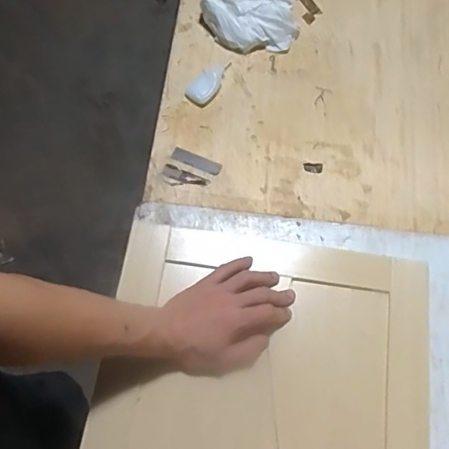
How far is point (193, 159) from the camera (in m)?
0.72
